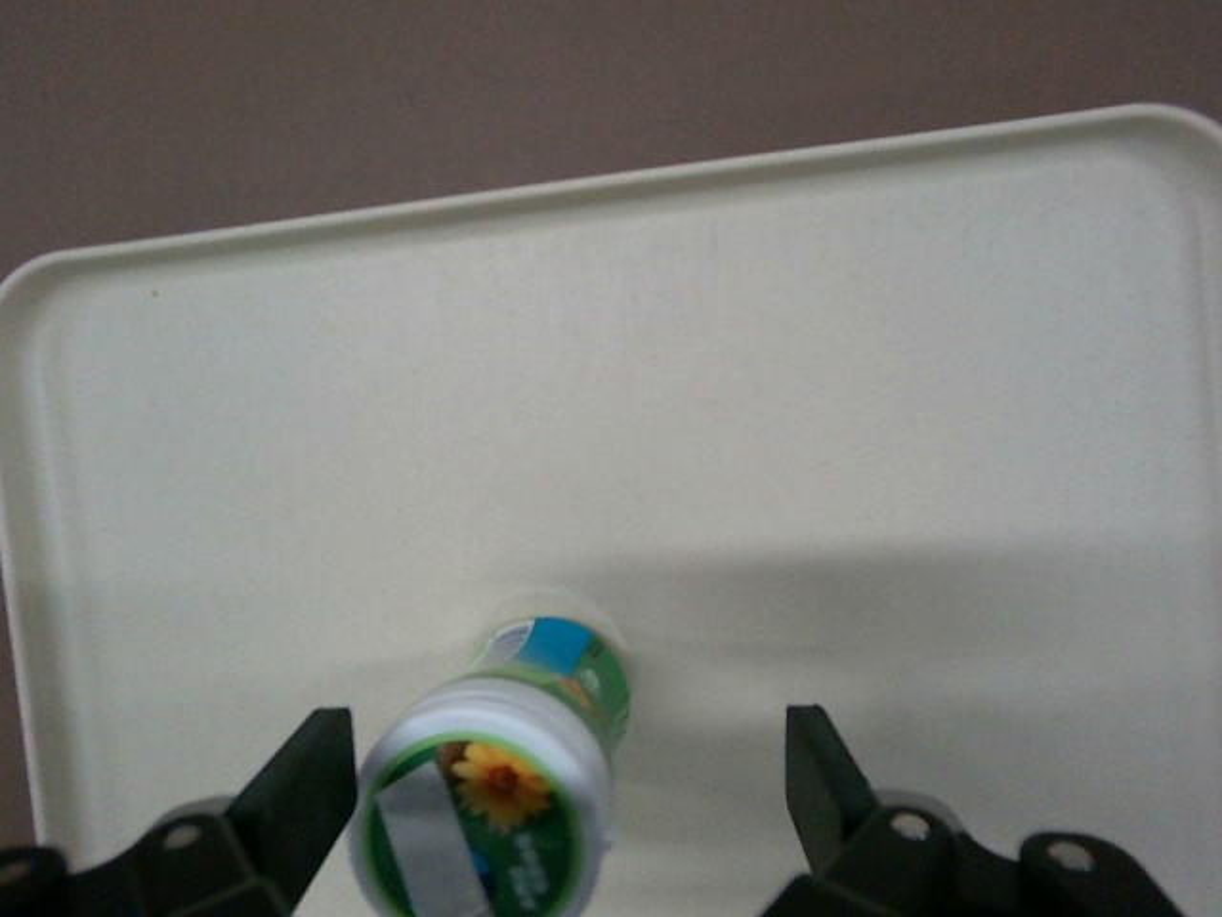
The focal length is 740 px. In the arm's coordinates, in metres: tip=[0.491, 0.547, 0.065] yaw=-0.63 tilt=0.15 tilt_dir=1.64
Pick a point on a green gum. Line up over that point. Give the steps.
Green gum: pixel (501, 784)
Where the gripper would land: (575, 709)
Error right in the picture ≈ -0.013 m
Error up in the picture ≈ -0.012 m
Picture right, in the arm's axes = (cos(yaw), sin(yaw)) = (cos(-0.63), sin(-0.63)) = (0.808, -0.589)
Picture up, in the arm's axes = (-sin(yaw), cos(yaw)) = (0.589, 0.808)
Move = error right · picture right + error up · picture up = -0.013 · (0.808, -0.589) + (-0.012) · (0.589, 0.808) = (-0.018, -0.002) m
New position = tip + move = (0.491, 0.547) + (-0.018, -0.002) = (0.473, 0.545) m
Length of the move = √((-0.018)² + (-0.002)²) = 0.018 m
Lined up already (within 0.02 m)? 0.018 < 0.02, so yes
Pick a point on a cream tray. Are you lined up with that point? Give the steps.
Cream tray: pixel (860, 383)
Where the gripper would land: (575, 709)
Error right in the picture ≈ 0.077 m
Error up in the picture ≈ 0.073 m
Picture right, in the arm's axes = (cos(yaw), sin(yaw)) = (cos(-0.63), sin(-0.63)) = (0.808, -0.589)
Picture up, in the arm's axes = (-sin(yaw), cos(yaw)) = (0.589, 0.808)
Move = error right · picture right + error up · picture up = 0.077 · (0.808, -0.589) + 0.073 · (0.589, 0.808) = (0.105, 0.014) m
New position = tip + move = (0.491, 0.547) + (0.105, 0.014) = (0.596, 0.561) m
Length of the move = √(0.105² + 0.014²) = 0.106 m
Lined up (within 0.02 m)? 0.106 ≥ 0.02, so no
